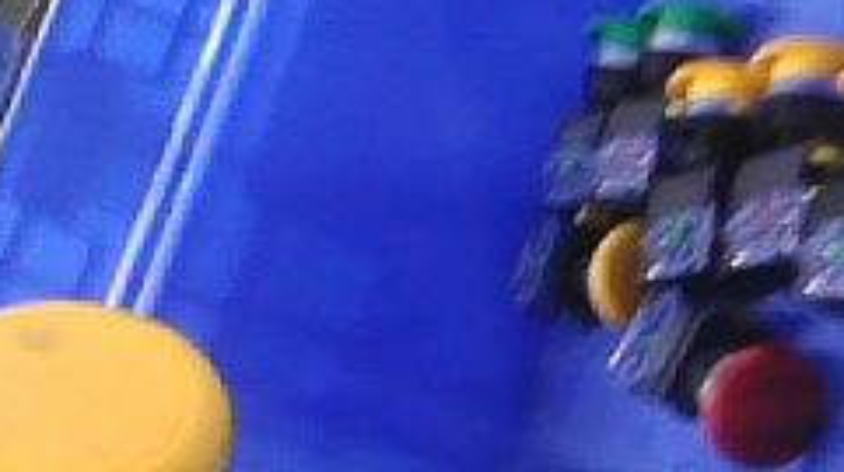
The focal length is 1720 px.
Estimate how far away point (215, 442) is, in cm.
19.6
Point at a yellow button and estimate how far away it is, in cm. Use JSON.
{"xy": [57, 428], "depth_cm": 19.4}
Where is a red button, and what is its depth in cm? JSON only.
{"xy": [765, 400], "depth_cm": 51.3}
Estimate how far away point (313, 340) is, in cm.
64.4
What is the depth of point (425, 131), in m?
0.664
